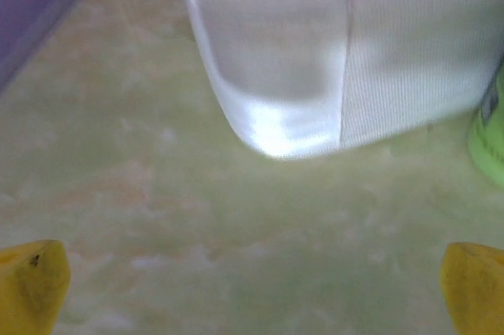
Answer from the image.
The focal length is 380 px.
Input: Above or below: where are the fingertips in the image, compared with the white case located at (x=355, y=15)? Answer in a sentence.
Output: The fingertips appear below the white case located at (x=355, y=15) in the image.
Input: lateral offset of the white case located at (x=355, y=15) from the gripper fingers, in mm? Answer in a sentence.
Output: The horizontal offset in the image from the tool tip to the white case located at (x=355, y=15) is 34 millimetres right.
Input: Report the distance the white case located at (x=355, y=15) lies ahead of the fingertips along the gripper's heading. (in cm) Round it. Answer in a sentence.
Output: The axial distance from the jaws to the white case located at (x=355, y=15) is 6 centimetres.
